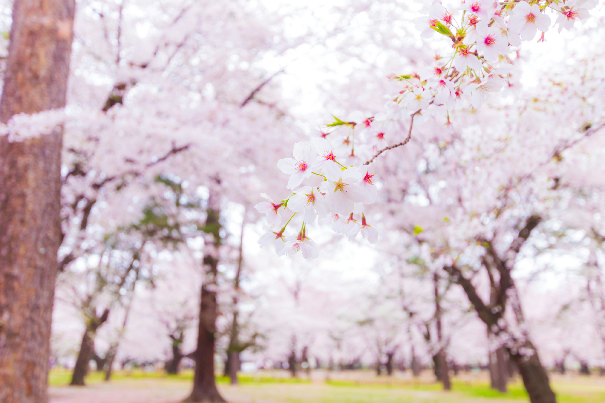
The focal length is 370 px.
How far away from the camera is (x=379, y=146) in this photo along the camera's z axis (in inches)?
55.4

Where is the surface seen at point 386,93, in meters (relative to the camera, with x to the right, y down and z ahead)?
(1.64, -2.12, 7.28)

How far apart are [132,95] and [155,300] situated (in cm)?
1601

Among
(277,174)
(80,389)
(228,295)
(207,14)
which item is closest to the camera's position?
(207,14)

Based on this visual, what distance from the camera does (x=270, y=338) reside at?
18.9 m

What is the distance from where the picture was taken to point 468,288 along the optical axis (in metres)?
6.81

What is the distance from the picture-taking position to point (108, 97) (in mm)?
6012

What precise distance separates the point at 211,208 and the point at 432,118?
7.73m

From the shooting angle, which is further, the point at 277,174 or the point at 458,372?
the point at 458,372

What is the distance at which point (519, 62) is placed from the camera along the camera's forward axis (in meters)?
3.58

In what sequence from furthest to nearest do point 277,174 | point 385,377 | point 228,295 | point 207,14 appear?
1. point 385,377
2. point 228,295
3. point 277,174
4. point 207,14

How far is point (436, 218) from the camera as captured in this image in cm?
729

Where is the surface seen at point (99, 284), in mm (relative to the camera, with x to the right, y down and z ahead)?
(-5261, 2156, 9617)

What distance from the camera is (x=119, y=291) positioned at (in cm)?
974

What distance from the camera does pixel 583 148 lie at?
364 cm

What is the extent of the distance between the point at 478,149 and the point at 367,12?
415cm

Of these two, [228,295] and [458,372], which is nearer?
[228,295]

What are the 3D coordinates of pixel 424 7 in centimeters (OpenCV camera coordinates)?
(36, -58, 110)

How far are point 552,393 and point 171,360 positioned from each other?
28141 mm

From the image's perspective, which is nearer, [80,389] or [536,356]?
[536,356]

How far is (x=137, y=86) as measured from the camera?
19.0ft

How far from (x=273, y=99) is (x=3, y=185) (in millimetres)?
6688

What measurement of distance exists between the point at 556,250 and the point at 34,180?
1058cm
